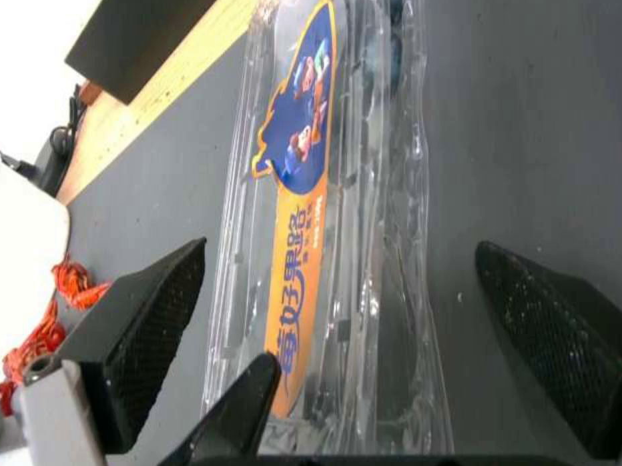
The point at (105, 269) has a depth from the camera of 32.0cm.
The camera sees the point at (148, 215) at a depth of 29.3cm.
The camera's distance to the point at (221, 147) comes out to 24.3cm.
The picture puts the point at (233, 57) at a depth of 26.9cm.
The actual distance between the point at (148, 215) and the point at (233, 57) is close to 13.0cm.
In the depth comparison of the point at (237, 57) and the point at (441, 326), the closer one is the point at (441, 326).
